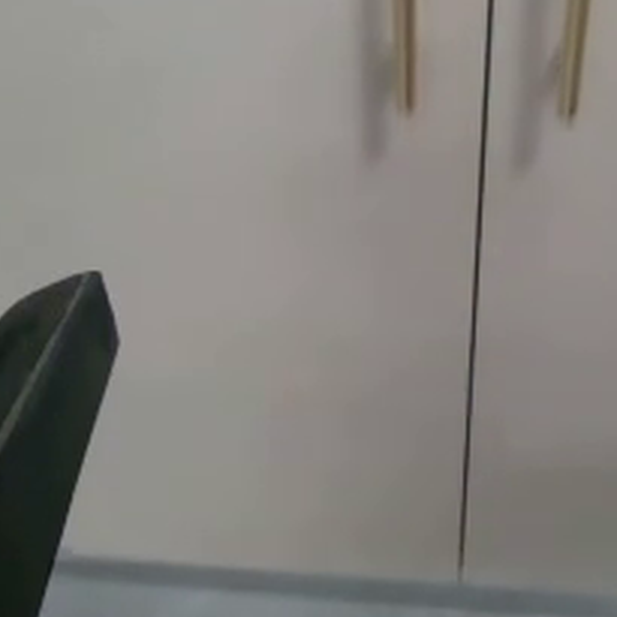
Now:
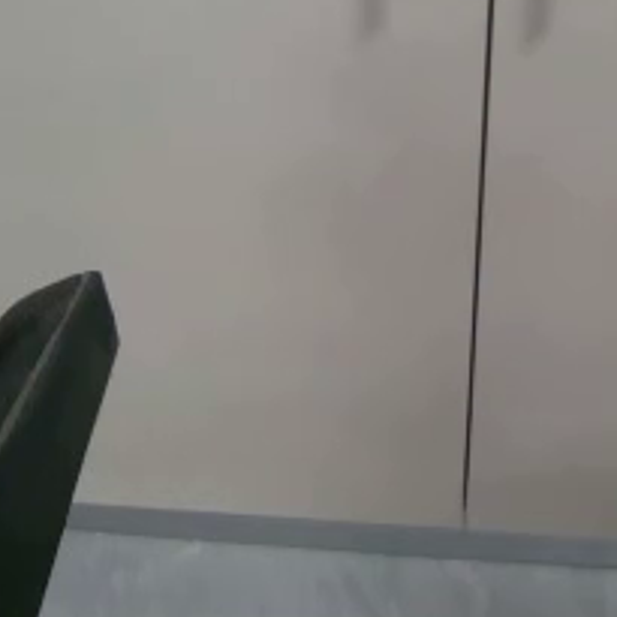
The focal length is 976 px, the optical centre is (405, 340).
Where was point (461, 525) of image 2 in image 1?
[458, 579]
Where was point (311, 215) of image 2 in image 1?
[317, 311]
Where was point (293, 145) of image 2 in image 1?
[300, 252]
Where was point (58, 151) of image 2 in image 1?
[82, 256]
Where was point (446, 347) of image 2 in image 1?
[442, 425]
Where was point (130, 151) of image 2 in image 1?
[149, 256]
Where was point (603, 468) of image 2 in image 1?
[590, 530]
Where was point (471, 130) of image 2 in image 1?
[464, 240]
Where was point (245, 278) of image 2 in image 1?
[254, 365]
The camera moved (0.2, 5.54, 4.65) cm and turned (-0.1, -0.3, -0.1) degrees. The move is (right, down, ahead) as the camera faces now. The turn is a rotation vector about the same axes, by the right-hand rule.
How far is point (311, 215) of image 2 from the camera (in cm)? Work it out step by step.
Same point in image 1: (317, 311)
Lens distortion: small
With the camera's turn undone = (317, 311) rotated by (0.1, 0.3, 0.1) degrees = (322, 309)
Shift in y = 309 - 215 = 94 px
Pixels from centre = 309 - 340 = -31 px
Depth = (focal length × move down - pixels from centre × move ahead) / shift = (976 × 5.54 - (-31) × 4.65) / 94 = (5407.04 - (-144.15)) / 94 = 5551.19 / 94 = 59.1 cm
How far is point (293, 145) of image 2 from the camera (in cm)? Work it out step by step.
Same point in image 1: (300, 252)
Lens distortion: small
With the camera's turn undone = (300, 252) rotated by (0.1, 0.3, 0.1) degrees = (305, 250)
Shift in y = 250 - 145 = 105 px
Pixels from centre = 250 - 340 = -90 px
Depth = (focal length × move down - pixels from centre × move ahead) / shift = (976 × 5.54 - (-90) × 4.65) / 105 = (5407.04 - (-418.5)) / 105 = 5825.54 / 105 = 55.5 cm
